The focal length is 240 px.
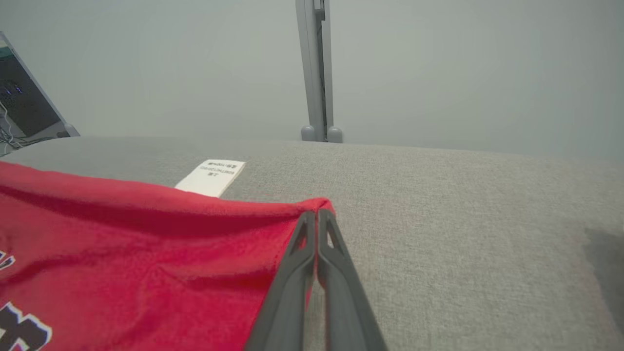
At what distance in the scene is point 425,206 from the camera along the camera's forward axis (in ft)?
0.68

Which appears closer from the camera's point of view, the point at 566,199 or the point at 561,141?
the point at 566,199

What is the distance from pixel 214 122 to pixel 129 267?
25.42 inches

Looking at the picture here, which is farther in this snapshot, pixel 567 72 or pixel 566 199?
pixel 567 72

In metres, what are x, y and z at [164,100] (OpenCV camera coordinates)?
(-0.453, -0.289, 0.732)

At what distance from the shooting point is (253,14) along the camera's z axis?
0.52 m

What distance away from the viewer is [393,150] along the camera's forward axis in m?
0.29

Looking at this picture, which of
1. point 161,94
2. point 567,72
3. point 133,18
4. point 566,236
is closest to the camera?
point 566,236

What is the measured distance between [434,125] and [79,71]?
107.8cm

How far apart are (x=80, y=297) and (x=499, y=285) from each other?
281 millimetres

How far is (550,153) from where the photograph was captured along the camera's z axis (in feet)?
1.71

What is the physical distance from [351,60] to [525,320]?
0.54 m

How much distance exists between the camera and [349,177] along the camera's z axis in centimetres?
24.9

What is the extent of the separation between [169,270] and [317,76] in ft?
1.79

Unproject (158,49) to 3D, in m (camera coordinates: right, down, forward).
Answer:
(-0.410, -0.389, 0.631)

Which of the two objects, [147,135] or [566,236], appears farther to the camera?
[147,135]

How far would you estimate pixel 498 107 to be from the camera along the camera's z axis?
1.632 ft

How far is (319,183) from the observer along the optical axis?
9.55 inches

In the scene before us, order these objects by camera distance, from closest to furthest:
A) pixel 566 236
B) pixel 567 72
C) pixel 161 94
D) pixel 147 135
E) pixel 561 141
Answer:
pixel 566 236, pixel 567 72, pixel 561 141, pixel 161 94, pixel 147 135

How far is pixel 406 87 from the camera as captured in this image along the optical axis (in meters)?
0.53

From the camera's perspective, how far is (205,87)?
66.5cm

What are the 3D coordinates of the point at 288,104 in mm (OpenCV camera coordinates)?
(-60, -238, 634)

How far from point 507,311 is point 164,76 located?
0.86 m
